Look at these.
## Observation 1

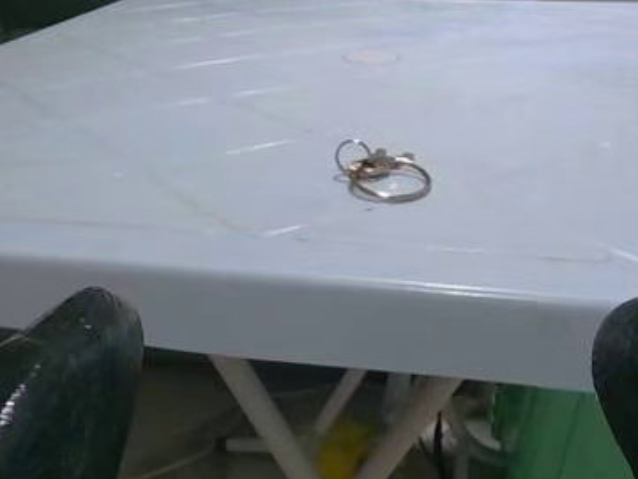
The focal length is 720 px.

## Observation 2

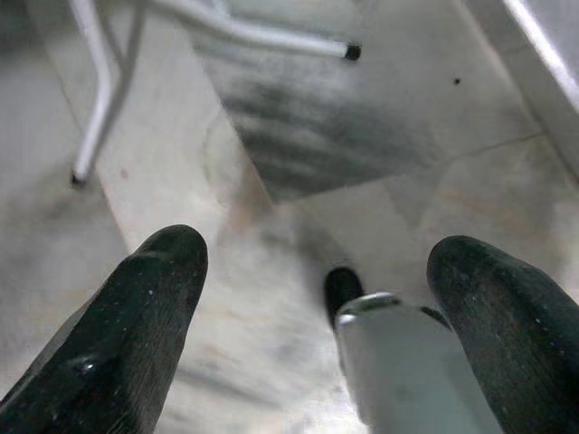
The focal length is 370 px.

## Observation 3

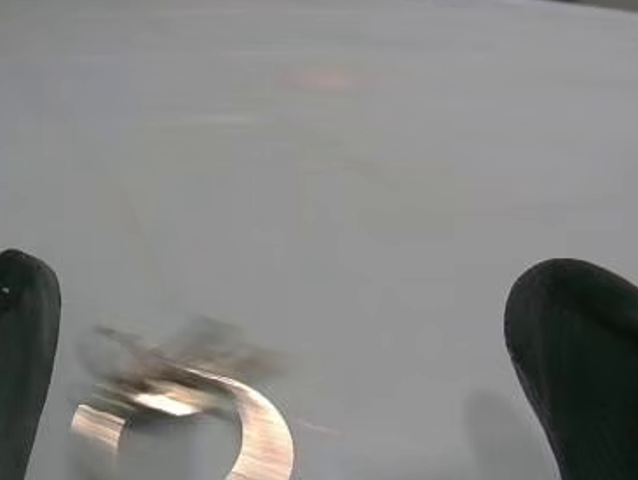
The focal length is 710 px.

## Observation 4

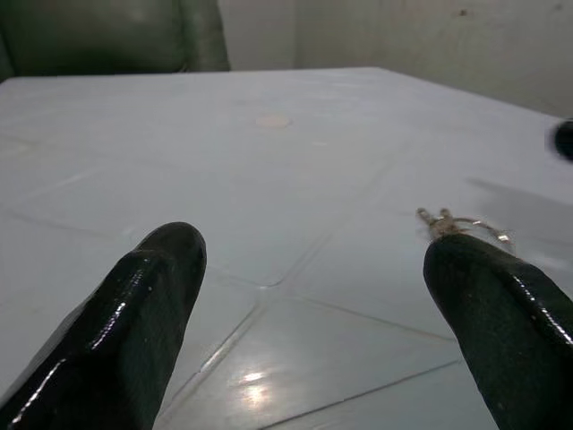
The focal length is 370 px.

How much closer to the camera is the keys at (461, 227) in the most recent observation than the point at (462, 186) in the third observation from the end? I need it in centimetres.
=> 37.8 centimeters
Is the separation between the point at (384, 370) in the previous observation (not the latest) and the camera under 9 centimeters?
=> no
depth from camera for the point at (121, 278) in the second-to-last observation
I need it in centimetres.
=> 20.4 centimeters
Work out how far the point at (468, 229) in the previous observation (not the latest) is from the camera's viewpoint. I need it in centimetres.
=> 25.9 centimeters
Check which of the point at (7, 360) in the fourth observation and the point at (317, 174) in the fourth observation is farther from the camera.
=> the point at (317, 174) in the fourth observation
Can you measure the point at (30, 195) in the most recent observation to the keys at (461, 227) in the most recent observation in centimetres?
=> 32.9 centimeters
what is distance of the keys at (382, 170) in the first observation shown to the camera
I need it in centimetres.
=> 36.9 centimeters
